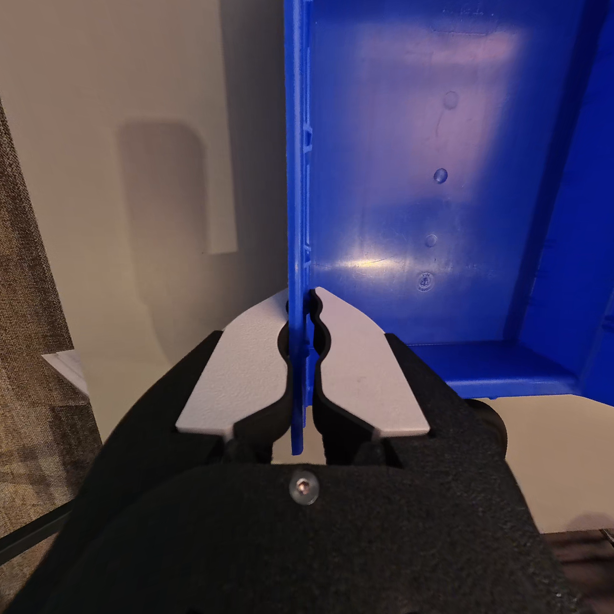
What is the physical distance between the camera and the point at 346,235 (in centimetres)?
18.2

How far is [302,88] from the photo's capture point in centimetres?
8.4

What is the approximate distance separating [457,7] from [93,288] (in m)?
0.30

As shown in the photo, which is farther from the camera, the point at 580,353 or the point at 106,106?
the point at 580,353

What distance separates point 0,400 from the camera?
97.9 cm

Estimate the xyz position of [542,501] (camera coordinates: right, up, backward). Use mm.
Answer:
(266, -220, -291)

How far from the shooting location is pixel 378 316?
0.662 feet

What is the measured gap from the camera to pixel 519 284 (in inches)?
8.02

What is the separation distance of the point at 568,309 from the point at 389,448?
21.1cm

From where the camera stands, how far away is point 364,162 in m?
0.17

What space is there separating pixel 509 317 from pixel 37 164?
354 mm

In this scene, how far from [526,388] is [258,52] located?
279mm

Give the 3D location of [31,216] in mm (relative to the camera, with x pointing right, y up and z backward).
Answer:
(-860, 282, -804)

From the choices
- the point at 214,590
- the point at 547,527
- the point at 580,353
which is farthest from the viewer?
the point at 547,527

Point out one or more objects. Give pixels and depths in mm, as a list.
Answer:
- blue plastic bin (415, 199): 179 mm

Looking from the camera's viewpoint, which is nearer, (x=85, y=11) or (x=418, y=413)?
(x=418, y=413)

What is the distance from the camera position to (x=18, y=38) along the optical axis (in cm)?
14.6

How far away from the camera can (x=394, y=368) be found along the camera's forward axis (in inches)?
3.22
